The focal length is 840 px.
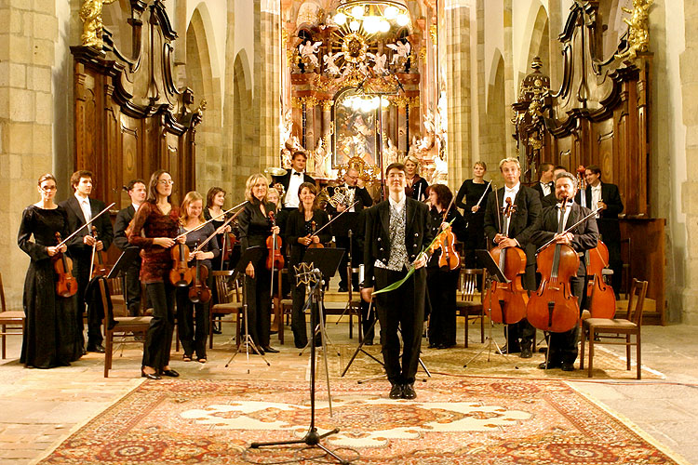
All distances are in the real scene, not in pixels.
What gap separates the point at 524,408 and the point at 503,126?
15.8 meters

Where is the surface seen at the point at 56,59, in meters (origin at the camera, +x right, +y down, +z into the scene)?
(-3.42, -2.02, 9.87)

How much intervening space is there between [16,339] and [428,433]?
19.1 ft

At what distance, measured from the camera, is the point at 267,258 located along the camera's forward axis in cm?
840

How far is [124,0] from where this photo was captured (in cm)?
1288

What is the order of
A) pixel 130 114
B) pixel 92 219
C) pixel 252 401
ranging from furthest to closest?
pixel 130 114 > pixel 92 219 > pixel 252 401

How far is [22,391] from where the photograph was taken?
6.32 metres

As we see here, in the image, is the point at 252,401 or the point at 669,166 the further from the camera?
the point at 669,166

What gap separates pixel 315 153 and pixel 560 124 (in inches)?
741

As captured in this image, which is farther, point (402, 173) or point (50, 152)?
point (50, 152)

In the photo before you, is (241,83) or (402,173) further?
(241,83)

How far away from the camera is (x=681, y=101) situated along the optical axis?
10086mm

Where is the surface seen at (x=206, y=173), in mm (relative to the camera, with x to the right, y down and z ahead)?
(-3137, -1298, 18531)

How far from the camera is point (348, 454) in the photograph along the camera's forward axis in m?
4.53

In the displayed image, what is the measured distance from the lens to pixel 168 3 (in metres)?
15.6

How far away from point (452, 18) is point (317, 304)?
1827 centimetres

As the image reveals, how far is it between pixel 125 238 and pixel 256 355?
1716 mm

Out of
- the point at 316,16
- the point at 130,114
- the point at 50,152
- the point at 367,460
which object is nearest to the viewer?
the point at 367,460

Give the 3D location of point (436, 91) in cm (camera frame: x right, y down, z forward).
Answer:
(292, -468, 2803)

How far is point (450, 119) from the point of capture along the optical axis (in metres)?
22.1

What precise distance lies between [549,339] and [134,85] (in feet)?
27.6

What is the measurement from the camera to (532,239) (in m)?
7.58

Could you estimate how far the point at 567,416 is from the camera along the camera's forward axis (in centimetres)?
538
